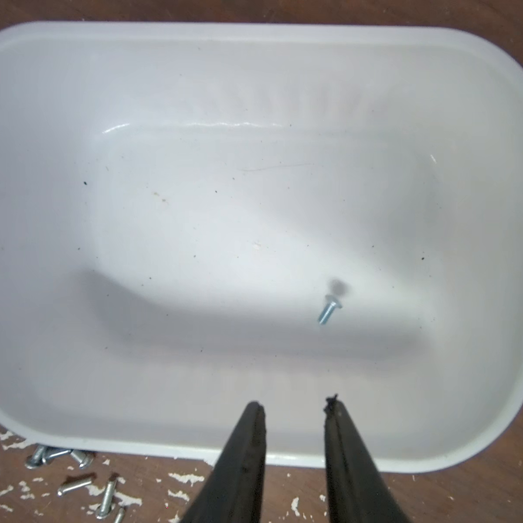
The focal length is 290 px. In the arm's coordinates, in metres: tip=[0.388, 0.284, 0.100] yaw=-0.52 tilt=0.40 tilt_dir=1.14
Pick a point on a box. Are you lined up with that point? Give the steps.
Box: at (235, 30)
Going straight down, the gripper lands at: (299, 331)
Error right in the image ≈ -0.026 m
Error up in the image ≈ 0.129 m
Image right, in the arm's axes = (cos(yaw), sin(yaw)) = (cos(-0.52), sin(-0.52)) = (0.868, -0.497)
Image up, in the arm's axes = (-sin(yaw), cos(yaw)) = (0.497, 0.868)
Move = error right × image right + error up × image up = -0.026 × (0.868, -0.497) + 0.129 × (0.497, 0.868) = (0.042, 0.125) m
Goal = tip + move = (0.388, 0.284) + (0.042, 0.125) = (0.430, 0.409) m
Distance to move = √(0.042² + 0.125²) = 0.132 m
Lined up (within 0.02 m)? 0.132 ≥ 0.02, so no
